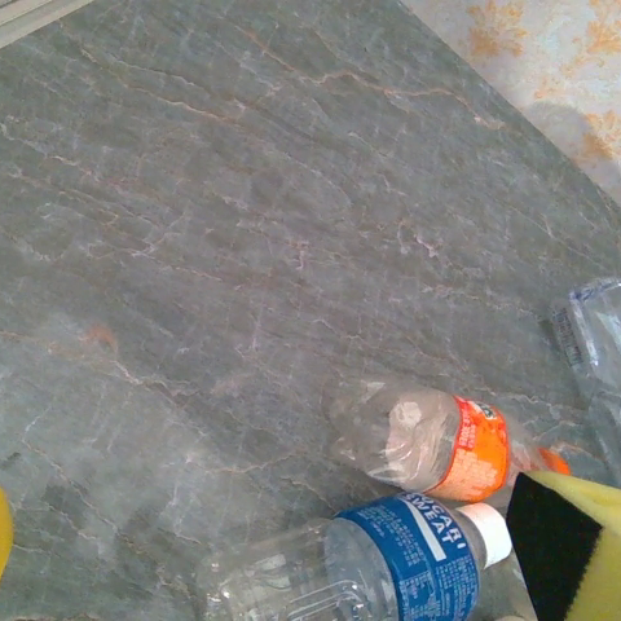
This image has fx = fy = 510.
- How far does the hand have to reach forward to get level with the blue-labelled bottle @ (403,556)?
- 8.4 cm
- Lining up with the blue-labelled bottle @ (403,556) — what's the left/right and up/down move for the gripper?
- 6.4 cm to the right; 12.1 cm down
